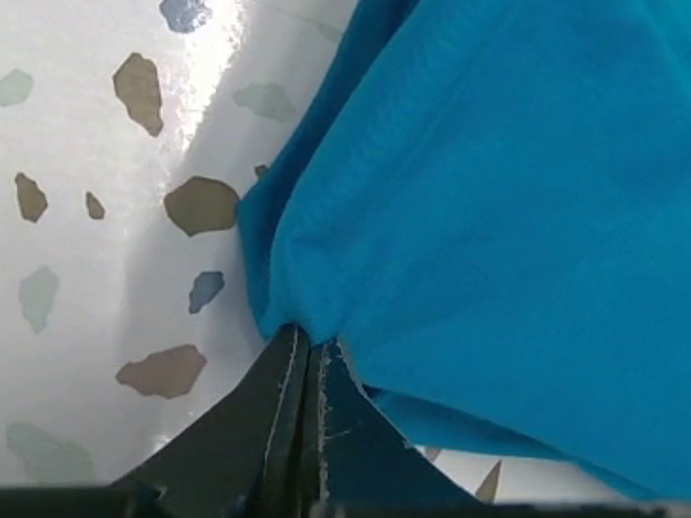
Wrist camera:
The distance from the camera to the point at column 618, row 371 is 8.2 inches.
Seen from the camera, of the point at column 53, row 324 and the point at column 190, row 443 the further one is the point at column 53, row 324.
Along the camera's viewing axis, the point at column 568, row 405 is 7.8 inches out.
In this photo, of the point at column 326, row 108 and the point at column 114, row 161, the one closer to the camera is the point at column 114, row 161.
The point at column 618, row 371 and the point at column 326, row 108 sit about 4.3 inches from each other.
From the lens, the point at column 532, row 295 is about 7.7 inches away.
